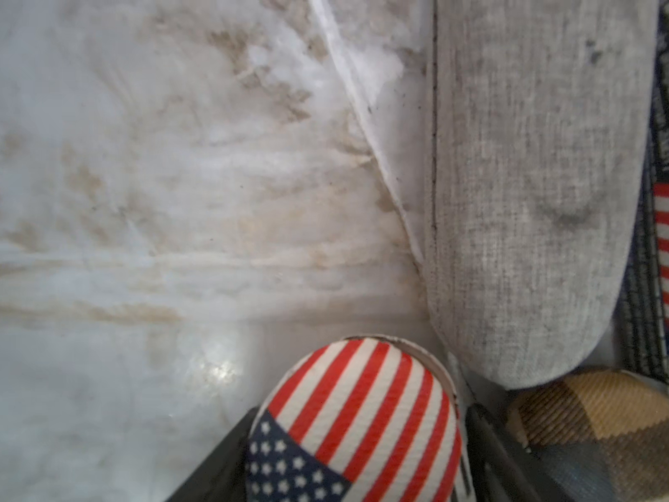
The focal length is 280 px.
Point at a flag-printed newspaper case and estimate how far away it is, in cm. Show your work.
Location: (354, 434)
Endpoints: (256, 419), (457, 419)
Span in pixels = 457 − 256 = 201 px
Actual span ≈ 5.0 cm
Depth = focal length × actual span ÷ span in pixels = 280 × 5.0 ÷ 201 = 7.0 cm
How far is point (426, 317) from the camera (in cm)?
10.0
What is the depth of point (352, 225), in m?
0.096
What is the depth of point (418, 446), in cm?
6.5
